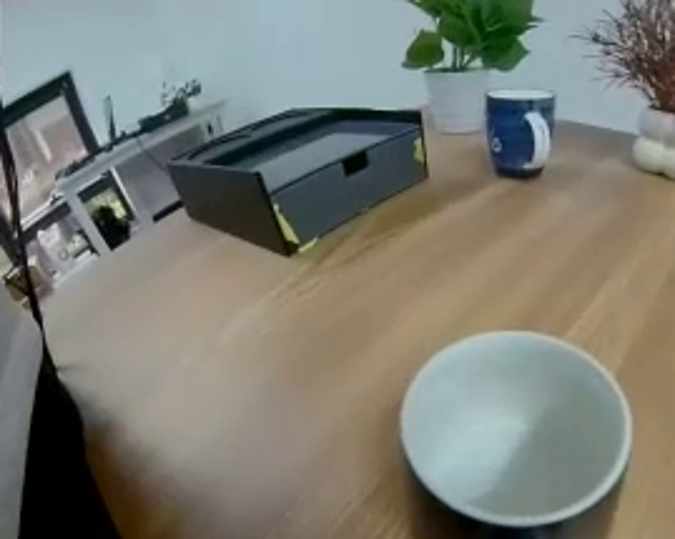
Seen from the camera, point (432, 264) lies at a depth of 11.7in.
From the viewpoint of this photo, point (272, 119) is 22.2in away.
Comparing how far point (249, 221) and point (415, 349) are from the camera, the nearer is point (415, 349).
In the comparison between point (329, 324) and point (252, 224), the closer to the camera is point (329, 324).
The depth of point (585, 131) is 21.5in.
Point (249, 221) lies at a distance from point (432, 264) of about 7.5in.
